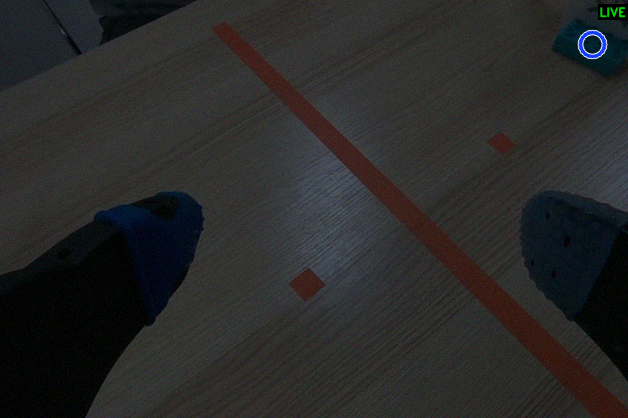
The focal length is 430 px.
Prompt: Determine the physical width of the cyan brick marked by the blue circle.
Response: 4.0 cm

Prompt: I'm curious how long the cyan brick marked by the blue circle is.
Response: 6.7 cm

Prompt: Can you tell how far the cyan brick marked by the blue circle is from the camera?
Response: 41.8 cm

